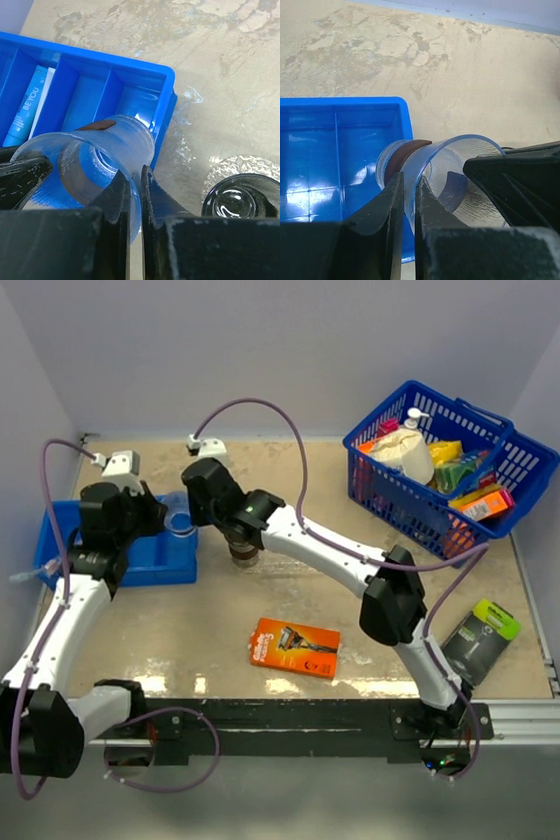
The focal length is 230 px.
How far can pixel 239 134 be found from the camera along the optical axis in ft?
1.025

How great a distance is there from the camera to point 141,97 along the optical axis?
0.349 meters

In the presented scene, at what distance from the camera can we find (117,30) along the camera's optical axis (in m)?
0.383

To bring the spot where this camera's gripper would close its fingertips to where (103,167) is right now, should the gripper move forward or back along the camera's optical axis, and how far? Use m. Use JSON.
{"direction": "forward", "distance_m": 0.054}

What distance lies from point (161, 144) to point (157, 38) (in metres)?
0.168

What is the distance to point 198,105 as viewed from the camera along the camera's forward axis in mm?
331

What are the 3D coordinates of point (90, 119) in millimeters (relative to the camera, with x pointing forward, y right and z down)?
(365, -79, -33)

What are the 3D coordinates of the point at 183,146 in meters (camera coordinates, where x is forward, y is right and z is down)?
(0.329, 0.062, 0.009)

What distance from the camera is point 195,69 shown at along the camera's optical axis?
1.116ft

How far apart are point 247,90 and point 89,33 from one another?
0.901 ft

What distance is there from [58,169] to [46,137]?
0.042 meters

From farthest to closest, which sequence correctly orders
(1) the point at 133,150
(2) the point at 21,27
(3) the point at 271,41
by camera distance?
(2) the point at 21,27
(3) the point at 271,41
(1) the point at 133,150

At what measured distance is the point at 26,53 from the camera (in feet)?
1.193

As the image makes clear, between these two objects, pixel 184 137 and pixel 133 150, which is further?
pixel 184 137

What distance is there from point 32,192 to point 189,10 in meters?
0.349

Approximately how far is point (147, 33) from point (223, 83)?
146 mm

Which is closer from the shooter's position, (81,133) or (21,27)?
(81,133)

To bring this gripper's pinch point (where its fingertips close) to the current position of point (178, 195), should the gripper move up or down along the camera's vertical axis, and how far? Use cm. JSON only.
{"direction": "down", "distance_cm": 5.7}

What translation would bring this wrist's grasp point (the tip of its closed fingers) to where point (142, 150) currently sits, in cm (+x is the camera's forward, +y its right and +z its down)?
(2.4, 0.4, -1.3)

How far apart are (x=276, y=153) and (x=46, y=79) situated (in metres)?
0.360

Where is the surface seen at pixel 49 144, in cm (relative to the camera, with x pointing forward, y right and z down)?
(14.6, -5.8, 0.3)

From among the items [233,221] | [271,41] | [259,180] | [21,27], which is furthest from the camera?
[21,27]

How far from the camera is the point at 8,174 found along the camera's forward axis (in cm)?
12.0

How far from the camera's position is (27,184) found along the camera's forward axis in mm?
132

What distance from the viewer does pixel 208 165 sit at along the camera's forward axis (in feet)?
1.038

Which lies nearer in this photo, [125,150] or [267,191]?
[125,150]

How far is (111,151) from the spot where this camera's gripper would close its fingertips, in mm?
28
